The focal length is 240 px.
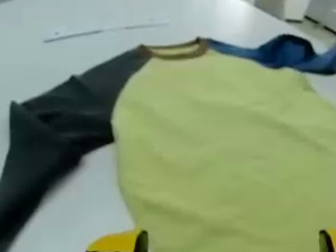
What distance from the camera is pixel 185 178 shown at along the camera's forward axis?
0.715ft

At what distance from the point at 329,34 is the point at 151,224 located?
490.3 cm

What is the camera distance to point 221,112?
294mm

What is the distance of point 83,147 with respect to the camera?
0.238 meters

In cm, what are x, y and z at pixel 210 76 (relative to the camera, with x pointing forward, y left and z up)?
(35.8, -6.3, 7.5)

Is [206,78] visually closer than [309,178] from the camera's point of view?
No

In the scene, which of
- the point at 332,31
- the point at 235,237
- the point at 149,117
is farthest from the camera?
the point at 332,31

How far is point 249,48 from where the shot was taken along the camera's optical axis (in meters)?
0.453

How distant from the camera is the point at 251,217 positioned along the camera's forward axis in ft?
0.619

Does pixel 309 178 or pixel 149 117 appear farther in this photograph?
pixel 149 117

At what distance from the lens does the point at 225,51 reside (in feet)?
1.413

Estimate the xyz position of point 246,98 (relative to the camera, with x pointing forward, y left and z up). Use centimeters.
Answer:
(32.2, -10.9, 3.9)

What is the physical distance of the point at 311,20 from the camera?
3956 millimetres

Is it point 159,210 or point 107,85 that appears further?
point 107,85

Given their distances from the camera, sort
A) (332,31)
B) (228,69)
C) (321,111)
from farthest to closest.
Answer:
(332,31) → (228,69) → (321,111)

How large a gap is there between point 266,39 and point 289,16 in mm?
3972

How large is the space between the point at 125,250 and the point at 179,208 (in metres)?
0.108

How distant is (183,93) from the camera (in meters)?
0.318

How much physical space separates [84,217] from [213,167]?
131 millimetres

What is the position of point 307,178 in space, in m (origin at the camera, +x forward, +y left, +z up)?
(0.220, -0.145, -0.057)

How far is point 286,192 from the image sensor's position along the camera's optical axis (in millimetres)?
208

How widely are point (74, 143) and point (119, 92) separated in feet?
0.348

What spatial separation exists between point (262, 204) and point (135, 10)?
0.589m
